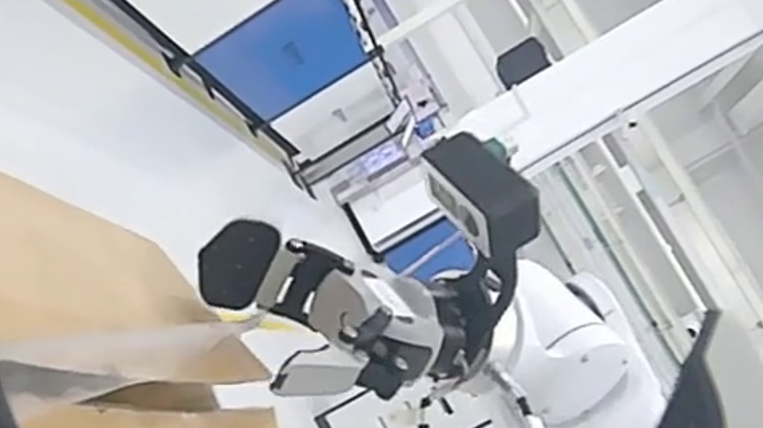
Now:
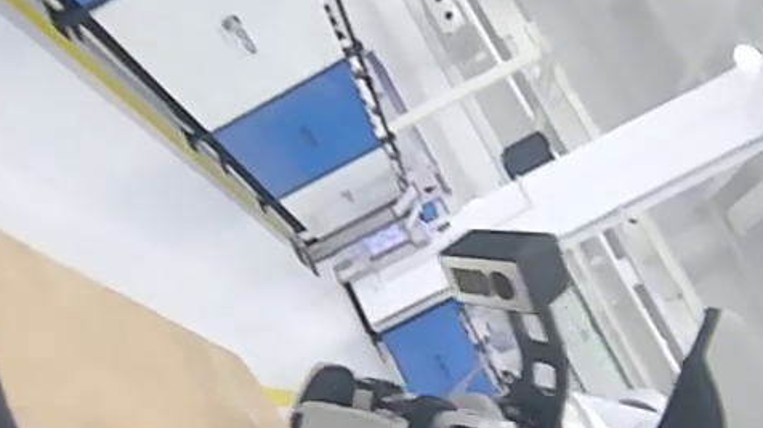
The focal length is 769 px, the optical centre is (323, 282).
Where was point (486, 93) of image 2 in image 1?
[478, 0]
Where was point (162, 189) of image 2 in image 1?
[145, 117]
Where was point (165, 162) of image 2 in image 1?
[147, 89]
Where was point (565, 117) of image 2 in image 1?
[560, 21]
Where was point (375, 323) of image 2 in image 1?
[376, 243]
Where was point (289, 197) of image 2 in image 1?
[279, 120]
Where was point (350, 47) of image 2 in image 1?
out of view
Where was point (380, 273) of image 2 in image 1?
[378, 192]
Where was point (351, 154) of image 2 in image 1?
[340, 71]
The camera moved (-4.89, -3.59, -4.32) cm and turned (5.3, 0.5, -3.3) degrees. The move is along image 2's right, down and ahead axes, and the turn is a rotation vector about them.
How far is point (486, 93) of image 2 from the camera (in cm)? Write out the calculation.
Same point in image 1: (478, 0)
Lens distortion: small
Corrected for the turn = (478, 0) rotated by (-5.3, -0.5, 3.3) degrees = (480, 87)
Parallax in x = 480 - 486 = -6 px, too small to triangulate
Estimated depth: about 647.5 cm
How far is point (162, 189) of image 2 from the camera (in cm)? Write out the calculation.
Same point in image 1: (145, 117)
Lens distortion: small
Corrected for the turn = (145, 117) rotated by (-5.3, -0.5, 3.3) degrees = (148, 180)
Parallax in x = 148 - 162 = -14 px
Pixels from centre = 148 - 323 = -175 px
Depth = (focal length * move right - pixels from centre * move ahead) / parallax = (769 * (-4.89) - (-175) * (-4.32)) / (-14) = (-3760.41 - 756) / (-14) = -4516.41 / (-14) = 322.6 cm
